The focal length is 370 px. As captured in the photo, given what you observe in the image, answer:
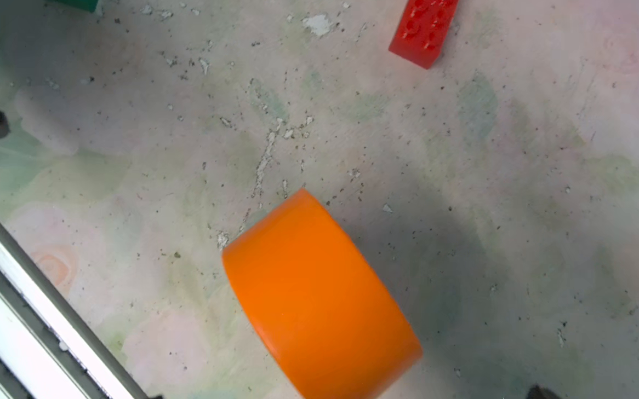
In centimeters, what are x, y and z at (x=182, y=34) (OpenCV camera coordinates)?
(-9.1, -10.3, 25.2)

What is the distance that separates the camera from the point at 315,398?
0.337 ft

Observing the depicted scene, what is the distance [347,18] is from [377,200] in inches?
4.85

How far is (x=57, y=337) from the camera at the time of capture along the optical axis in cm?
23.4

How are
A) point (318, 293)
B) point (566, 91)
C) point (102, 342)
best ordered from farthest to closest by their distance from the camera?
point (566, 91)
point (102, 342)
point (318, 293)

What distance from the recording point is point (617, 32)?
0.29 metres

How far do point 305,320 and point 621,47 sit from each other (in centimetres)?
34.0

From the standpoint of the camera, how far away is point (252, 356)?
23.7cm

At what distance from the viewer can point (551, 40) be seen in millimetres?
278

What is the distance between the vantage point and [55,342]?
23.2 centimetres

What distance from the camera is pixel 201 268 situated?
0.24 meters

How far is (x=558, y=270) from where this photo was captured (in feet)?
0.85

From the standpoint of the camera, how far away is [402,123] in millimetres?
260

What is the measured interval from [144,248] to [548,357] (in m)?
0.28

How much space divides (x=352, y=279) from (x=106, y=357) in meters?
0.20

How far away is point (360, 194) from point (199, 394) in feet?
0.51

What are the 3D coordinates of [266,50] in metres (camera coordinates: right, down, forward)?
(-0.035, -0.095, 0.256)

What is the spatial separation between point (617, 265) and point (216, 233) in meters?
0.29

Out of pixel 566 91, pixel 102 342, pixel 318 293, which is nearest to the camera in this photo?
pixel 318 293

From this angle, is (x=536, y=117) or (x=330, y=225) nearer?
(x=330, y=225)

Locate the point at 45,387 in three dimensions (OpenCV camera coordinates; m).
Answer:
(-0.160, 0.102, 0.225)

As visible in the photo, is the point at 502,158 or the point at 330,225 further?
the point at 502,158

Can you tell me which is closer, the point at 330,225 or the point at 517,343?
the point at 330,225
